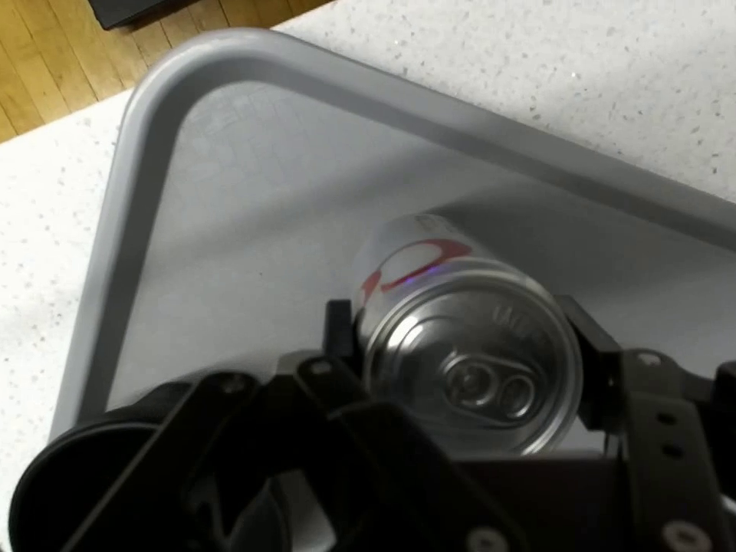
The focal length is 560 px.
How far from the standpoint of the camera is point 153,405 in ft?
0.81

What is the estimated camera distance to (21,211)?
0.26 m

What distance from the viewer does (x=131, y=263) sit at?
26.1 centimetres

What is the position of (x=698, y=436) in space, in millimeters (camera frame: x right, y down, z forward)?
(52, 25, 91)

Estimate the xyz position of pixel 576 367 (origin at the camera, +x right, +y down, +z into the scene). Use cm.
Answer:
(5.2, 2.3, 14.2)

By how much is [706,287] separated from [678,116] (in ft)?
0.28

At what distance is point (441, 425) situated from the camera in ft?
0.48

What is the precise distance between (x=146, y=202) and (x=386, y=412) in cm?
19.7

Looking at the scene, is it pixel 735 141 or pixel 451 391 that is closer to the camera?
pixel 451 391

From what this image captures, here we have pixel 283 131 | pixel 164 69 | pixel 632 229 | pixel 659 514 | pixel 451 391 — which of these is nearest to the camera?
pixel 659 514

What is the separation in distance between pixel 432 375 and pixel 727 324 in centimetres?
22.4

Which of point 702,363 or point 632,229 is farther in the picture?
point 702,363

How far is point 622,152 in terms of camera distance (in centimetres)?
26.5

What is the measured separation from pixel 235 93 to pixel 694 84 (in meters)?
0.21

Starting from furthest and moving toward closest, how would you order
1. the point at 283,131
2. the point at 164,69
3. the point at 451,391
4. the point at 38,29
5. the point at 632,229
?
the point at 38,29 → the point at 632,229 → the point at 283,131 → the point at 164,69 → the point at 451,391

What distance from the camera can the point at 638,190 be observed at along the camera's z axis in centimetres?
25.3

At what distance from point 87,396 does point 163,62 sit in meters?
0.16

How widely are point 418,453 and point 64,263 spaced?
0.793ft

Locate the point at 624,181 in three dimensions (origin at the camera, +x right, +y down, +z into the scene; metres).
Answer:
(0.113, -0.042, 0.252)

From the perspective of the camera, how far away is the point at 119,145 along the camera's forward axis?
0.24m

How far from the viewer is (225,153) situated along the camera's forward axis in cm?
25.4

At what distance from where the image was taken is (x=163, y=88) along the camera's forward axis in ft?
0.76

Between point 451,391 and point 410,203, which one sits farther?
point 410,203
